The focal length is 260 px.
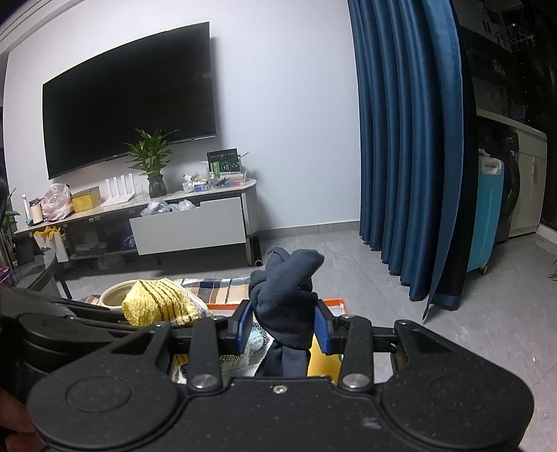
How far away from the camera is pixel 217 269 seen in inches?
57.93

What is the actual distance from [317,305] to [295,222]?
1.71m

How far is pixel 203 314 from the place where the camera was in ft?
0.62

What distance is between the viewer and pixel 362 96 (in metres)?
1.30

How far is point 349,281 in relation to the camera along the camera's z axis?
1.26 meters

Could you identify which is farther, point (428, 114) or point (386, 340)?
point (428, 114)

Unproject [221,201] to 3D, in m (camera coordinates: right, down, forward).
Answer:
(-0.286, -0.205, 1.212)

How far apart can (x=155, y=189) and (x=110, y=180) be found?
1.562 feet

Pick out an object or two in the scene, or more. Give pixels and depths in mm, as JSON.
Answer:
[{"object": "potted plant", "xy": [151, 156], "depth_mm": 1298}, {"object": "low media console", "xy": [188, 226], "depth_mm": 1239}, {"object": "blue curtain", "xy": [411, 138], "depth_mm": 951}, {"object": "dark television", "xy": [128, 101], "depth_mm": 1279}, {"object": "bundled dark blue cloth", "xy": [288, 288], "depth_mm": 124}]

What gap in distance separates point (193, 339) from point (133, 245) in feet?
5.07

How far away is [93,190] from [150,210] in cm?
71.7

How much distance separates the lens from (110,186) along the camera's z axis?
4.898 ft

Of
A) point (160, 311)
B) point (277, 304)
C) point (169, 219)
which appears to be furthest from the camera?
point (169, 219)

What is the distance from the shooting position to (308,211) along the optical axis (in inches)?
70.92

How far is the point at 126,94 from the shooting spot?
1.26m

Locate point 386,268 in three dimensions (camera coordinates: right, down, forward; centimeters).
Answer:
(57.5, 13.3, 132.1)

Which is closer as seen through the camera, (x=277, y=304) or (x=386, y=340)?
(x=386, y=340)

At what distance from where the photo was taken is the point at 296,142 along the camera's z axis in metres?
1.59
